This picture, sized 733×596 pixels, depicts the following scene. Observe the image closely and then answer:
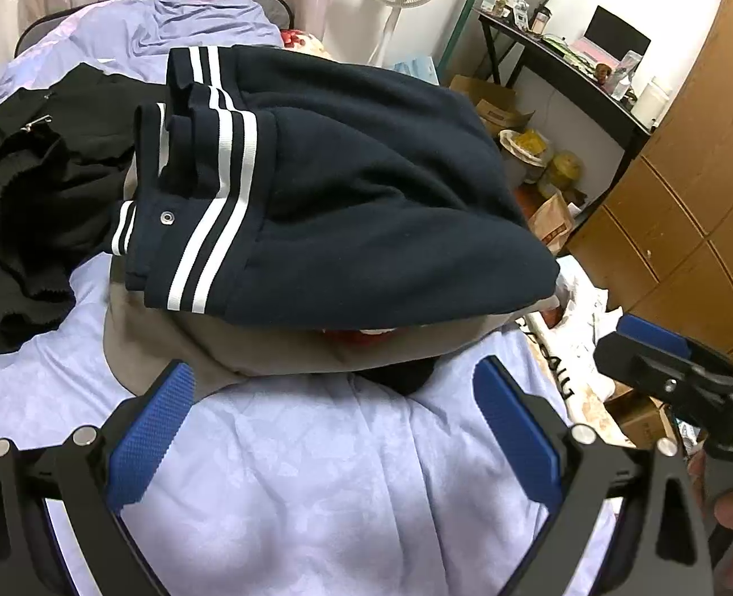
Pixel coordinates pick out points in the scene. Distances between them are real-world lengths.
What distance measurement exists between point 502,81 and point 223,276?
2.117m

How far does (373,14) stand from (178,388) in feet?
5.387

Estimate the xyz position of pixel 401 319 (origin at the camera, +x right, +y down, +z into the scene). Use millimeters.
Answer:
(22, 14, 220)

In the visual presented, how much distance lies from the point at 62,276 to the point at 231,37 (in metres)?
0.794

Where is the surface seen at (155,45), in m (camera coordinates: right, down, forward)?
(-0.526, -0.641, 0.582)

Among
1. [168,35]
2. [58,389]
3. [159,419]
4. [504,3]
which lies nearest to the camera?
[159,419]

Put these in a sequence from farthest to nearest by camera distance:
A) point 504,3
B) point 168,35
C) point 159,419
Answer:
1. point 504,3
2. point 168,35
3. point 159,419

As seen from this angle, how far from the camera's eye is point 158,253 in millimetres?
191

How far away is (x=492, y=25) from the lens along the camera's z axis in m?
1.133

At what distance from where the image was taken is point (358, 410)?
0.328 metres

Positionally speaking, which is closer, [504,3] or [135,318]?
[135,318]

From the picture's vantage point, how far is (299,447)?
11.23 inches

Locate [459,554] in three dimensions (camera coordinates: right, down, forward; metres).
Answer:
(0.095, 0.245, 0.256)

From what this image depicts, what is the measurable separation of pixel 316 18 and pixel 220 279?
53.42 inches

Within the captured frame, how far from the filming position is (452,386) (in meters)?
0.346

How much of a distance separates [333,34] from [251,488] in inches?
63.63

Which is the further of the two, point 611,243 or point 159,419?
point 611,243

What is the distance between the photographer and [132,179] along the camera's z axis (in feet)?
0.858

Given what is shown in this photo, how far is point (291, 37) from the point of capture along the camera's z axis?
936 millimetres

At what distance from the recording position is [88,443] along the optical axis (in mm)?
58

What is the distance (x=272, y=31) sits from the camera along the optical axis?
2.523 ft

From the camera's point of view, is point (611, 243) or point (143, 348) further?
point (611, 243)

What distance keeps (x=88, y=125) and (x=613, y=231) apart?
4.996 feet
